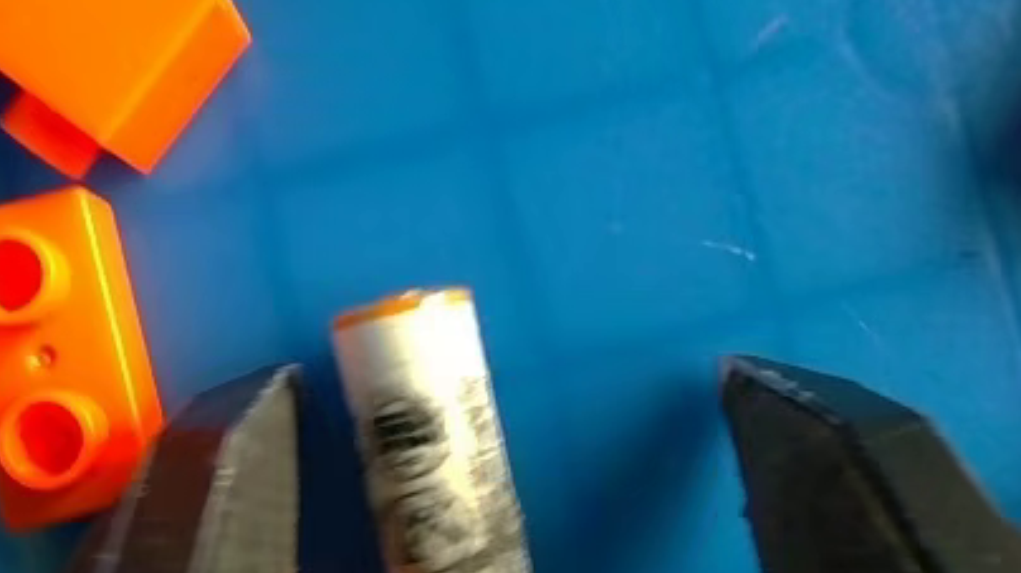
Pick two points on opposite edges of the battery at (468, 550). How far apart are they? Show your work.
Physical span ≈ 1.3 cm
Edges: (388, 568), (523, 538)
Span in pixels = √((523 − 388)² + (568 − 538)²) = 138 px
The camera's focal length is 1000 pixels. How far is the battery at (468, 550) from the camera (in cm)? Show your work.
Distance = focal length × physical span ÷ span in pixels = 1000 × 1.3 ÷ 138 = 9.4 cm
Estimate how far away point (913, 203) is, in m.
0.11
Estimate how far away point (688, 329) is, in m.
0.11
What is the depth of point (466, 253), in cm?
10.9
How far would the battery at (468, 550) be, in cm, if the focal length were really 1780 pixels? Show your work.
Distance = focal length × physical span ÷ span in pixels = 1780 × 1.3 ÷ 138 = 16.8 cm
